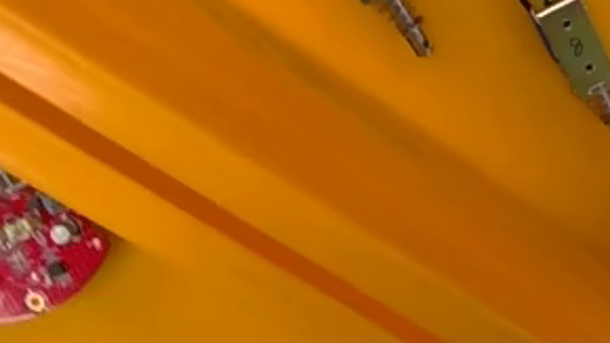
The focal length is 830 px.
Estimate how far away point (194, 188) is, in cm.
19.4
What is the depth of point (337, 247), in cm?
20.2
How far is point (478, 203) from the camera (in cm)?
25.5
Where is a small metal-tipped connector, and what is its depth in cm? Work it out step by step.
Location: (562, 19)
Opposite edges: (560, 66), (602, 45)
Size in pixels = √((602 - 560)² + (66 - 45)²) = 47 px
Physical size ≈ 1.3 cm
Depth = focal length · physical size / size in pixels = 830 · 1.3 / 47 = 23.0 cm
